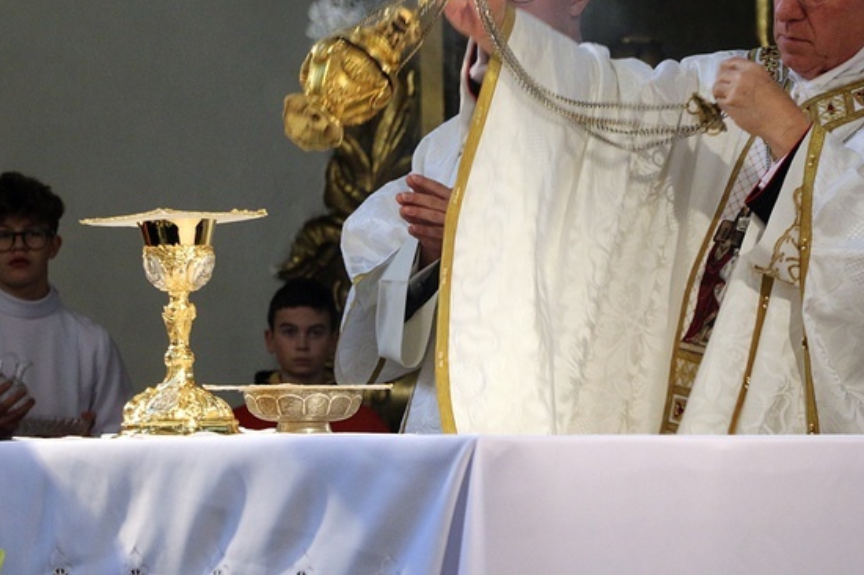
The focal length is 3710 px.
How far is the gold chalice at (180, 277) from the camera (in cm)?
592.2
